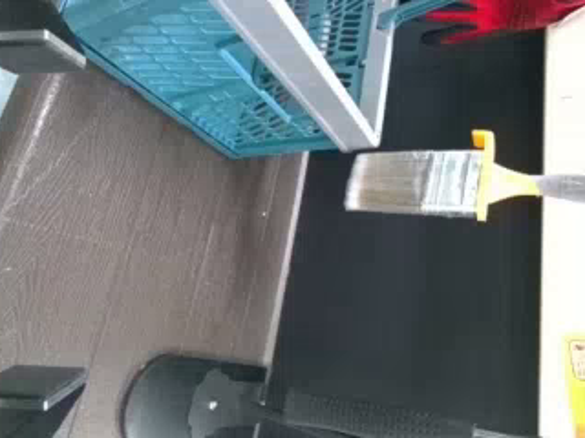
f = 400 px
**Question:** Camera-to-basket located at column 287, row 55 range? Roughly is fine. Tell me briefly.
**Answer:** That's 0.23 m.

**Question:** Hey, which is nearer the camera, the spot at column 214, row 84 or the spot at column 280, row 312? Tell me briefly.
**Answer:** I'd say the spot at column 214, row 84.

